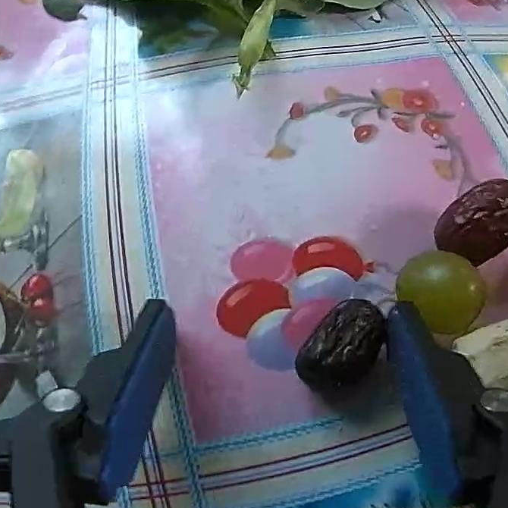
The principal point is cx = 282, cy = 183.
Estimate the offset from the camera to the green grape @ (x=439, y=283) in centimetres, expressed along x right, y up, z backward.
(4.1, -2.4, -11.4)
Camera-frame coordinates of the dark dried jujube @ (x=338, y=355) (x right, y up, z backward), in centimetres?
(1.4, -4.0, -10.6)
